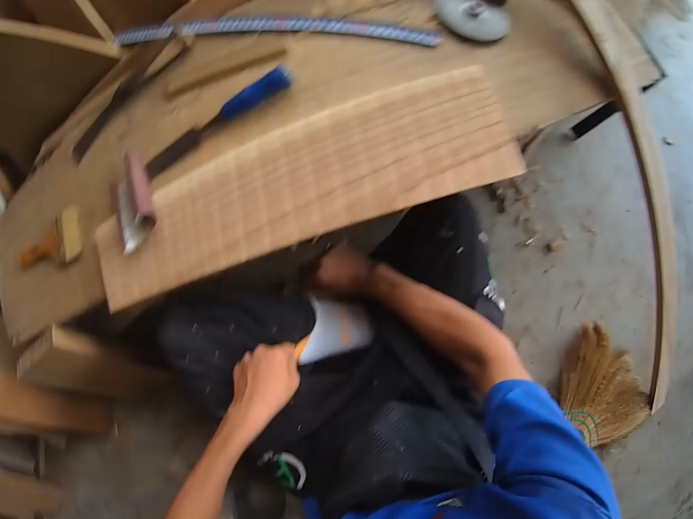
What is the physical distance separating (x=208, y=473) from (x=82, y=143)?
47.6cm

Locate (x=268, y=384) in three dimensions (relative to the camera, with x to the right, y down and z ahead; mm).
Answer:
(-82, 136, 346)

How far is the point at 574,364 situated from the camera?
0.52 metres

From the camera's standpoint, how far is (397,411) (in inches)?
12.59

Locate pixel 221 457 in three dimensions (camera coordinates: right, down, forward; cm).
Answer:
(-12.2, 20.4, 28.9)

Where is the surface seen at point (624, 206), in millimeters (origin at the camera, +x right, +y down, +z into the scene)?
(595, -112, 539)

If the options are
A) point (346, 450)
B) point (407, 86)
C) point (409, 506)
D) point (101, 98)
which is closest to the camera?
point (409, 506)

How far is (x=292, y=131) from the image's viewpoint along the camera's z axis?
0.34 m

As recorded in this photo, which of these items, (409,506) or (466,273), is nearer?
(409,506)

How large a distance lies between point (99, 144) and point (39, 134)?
0.33 meters

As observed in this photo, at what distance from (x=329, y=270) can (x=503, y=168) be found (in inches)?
10.30

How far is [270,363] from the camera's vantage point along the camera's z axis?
1.193 feet

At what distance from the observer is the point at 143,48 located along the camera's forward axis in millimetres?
356

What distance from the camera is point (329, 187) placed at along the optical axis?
0.34 m

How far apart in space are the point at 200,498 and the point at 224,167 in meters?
0.36

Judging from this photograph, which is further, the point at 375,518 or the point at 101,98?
the point at 101,98

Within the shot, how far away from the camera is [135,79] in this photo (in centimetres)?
34.3

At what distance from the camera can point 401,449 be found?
275 millimetres

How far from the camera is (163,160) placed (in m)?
0.35

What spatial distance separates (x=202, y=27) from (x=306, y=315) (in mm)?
426

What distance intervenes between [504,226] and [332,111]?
1.393 ft

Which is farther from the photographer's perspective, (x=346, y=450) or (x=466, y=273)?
(x=466, y=273)

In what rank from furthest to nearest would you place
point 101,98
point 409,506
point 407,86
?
point 101,98
point 407,86
point 409,506
